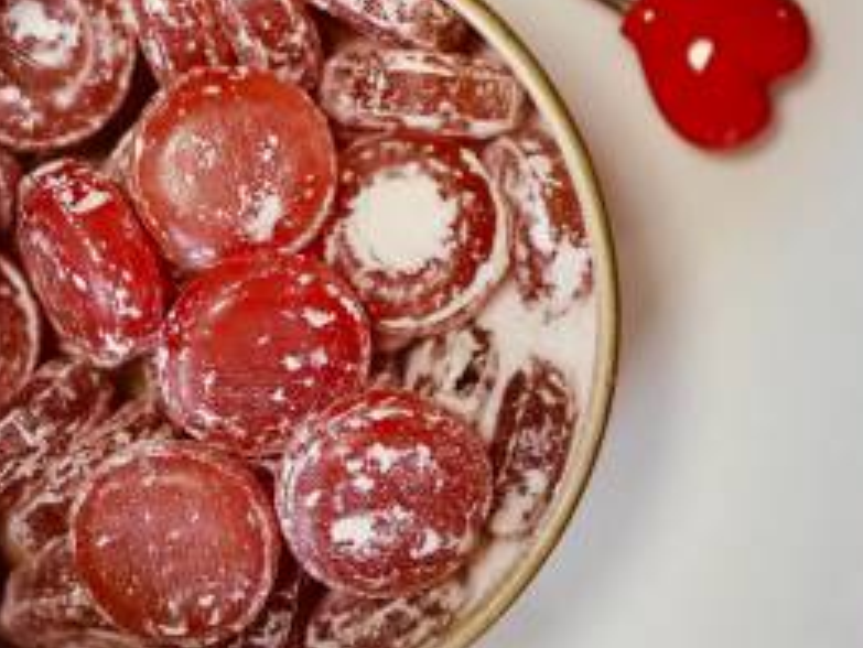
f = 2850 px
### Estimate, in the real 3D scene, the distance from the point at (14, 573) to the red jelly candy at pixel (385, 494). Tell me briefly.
About 4.5 cm.

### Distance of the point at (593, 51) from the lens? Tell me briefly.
34.4 cm.

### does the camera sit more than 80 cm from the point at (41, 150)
No

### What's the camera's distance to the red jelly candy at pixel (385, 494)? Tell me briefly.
About 31.4 cm.

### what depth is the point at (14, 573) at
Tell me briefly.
Maybe 32.6 cm.

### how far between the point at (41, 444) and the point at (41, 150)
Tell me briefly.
~3.4 cm

